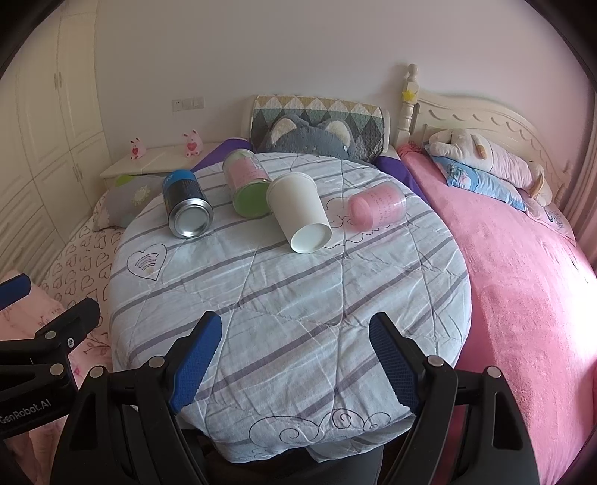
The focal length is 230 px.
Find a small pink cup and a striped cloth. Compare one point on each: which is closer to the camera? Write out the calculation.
Small pink cup: at (377, 205), depth ≈ 28.7 cm
Striped cloth: at (283, 306), depth ≈ 23.0 cm
Compare the depths: 23.0 < 28.7
Closer to the camera: striped cloth
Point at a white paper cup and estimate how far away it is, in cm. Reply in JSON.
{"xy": [298, 212], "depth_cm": 26.5}
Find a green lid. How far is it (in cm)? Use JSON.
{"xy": [252, 201], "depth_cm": 31.6}
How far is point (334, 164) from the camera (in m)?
0.49
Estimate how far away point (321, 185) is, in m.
0.41
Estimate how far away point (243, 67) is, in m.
0.95
